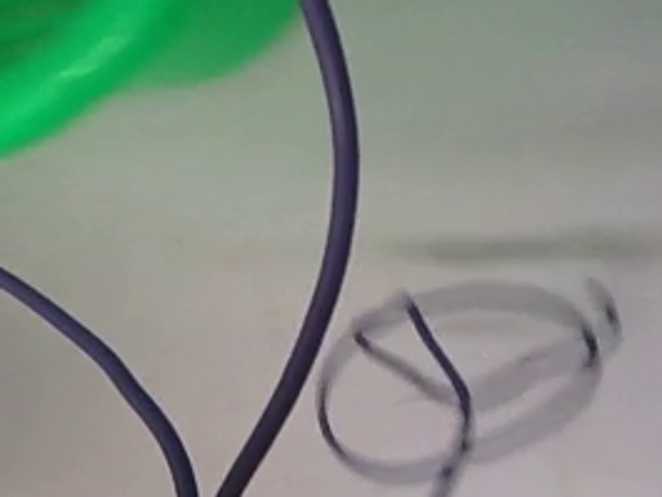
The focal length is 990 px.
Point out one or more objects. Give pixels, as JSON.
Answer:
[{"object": "looped strand", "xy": [465, 383]}, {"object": "dark blue cable", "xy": [41, 305]}]

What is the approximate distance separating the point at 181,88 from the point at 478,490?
132mm

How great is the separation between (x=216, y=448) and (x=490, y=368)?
7.8 cm

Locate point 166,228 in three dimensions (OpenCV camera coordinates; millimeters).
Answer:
(-46, -6, 272)

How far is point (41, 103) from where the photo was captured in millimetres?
170

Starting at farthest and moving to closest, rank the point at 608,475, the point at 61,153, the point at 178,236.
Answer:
1. the point at 61,153
2. the point at 178,236
3. the point at 608,475

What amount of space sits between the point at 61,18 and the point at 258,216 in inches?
3.64

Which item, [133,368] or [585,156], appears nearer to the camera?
[585,156]

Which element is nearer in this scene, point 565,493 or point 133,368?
point 565,493

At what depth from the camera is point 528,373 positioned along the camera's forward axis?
0.737 feet

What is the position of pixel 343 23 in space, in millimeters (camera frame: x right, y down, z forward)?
(3, -57, 250)

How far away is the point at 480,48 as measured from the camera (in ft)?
0.77

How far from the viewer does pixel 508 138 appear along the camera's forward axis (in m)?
0.23

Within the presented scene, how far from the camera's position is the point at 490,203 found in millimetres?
231

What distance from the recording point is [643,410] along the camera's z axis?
0.21 m

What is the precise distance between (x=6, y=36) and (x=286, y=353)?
0.14 metres

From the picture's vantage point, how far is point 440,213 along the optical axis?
23.6 centimetres

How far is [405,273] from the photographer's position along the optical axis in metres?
0.24
